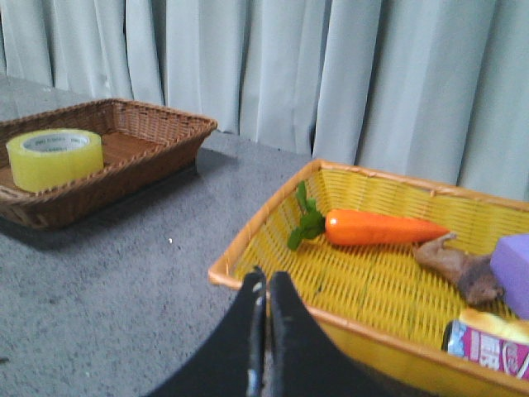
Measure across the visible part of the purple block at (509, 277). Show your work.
Physical size ≈ 6.6 cm
Edges: (509, 236), (509, 306)
Size in the image = 306 - 236 = 70 px
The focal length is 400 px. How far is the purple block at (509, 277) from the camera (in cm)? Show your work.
Depth = focal length · physical size / size in the image = 400 · 6.6 / 70 = 37.7 cm
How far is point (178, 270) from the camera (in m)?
0.415
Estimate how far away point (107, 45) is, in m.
0.851
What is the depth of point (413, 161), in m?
0.653
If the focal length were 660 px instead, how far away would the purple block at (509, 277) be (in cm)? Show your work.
Depth = focal length · physical size / size in the image = 660 · 6.6 / 70 = 62.2 cm
